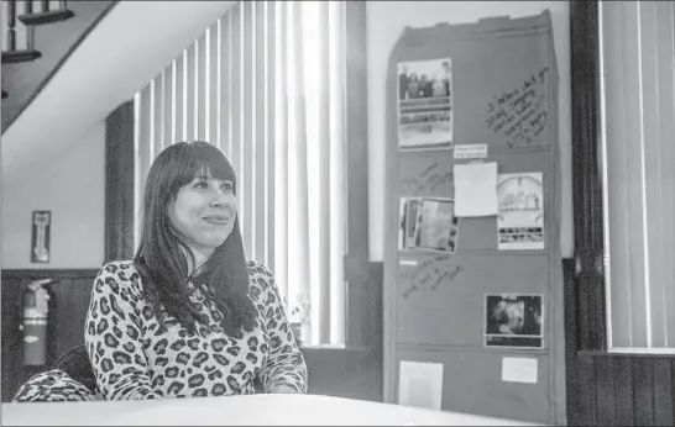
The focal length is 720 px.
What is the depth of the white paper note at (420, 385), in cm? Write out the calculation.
Edge pixels: (420, 361), (420, 407)
Real size ~ 21.4 cm
Apparent size = 407 - 361 = 46 px
Distance = focal length * real size / apparent size = 720 * 21.4 / 46 = 335.0 cm
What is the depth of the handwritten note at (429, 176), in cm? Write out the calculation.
Edge pixels: (399, 178), (453, 178)
Real size ~ 26.0 cm
Apparent size = 453 - 399 = 54 px
Distance = focal length * real size / apparent size = 720 * 26.0 / 54 = 346.7 cm
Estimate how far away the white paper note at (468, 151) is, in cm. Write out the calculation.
Edge pixels: (452, 152), (487, 150)
Real size ~ 16.6 cm
Apparent size = sqrt((487 - 452)**2 + (152 - 150)**2) = 35 px
Distance = focal length * real size / apparent size = 720 * 16.6 / 35 = 341.5 cm
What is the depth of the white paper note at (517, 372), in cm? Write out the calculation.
Edge pixels: (501, 370), (537, 370)
Real size ~ 16.2 cm
Apparent size = 537 - 501 = 36 px
Distance = focal length * real size / apparent size = 720 * 16.2 / 36 = 324.0 cm
